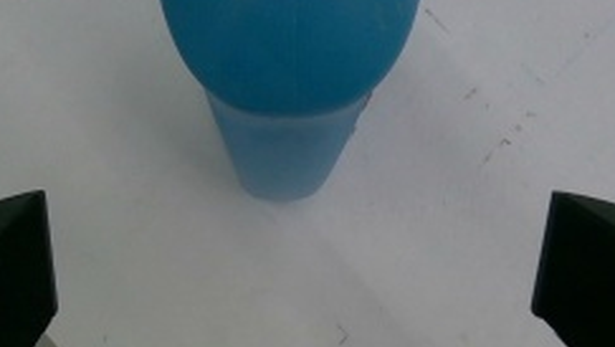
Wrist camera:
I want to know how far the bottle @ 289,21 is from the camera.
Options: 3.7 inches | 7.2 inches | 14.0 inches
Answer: 3.7 inches
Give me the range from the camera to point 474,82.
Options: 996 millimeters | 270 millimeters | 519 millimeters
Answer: 270 millimeters
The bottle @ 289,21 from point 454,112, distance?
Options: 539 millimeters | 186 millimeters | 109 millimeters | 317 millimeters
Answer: 186 millimeters
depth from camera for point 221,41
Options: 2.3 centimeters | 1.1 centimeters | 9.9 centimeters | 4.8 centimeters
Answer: 9.9 centimeters
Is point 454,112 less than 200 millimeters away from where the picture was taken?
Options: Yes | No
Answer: No
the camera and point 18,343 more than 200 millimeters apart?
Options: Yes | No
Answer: No
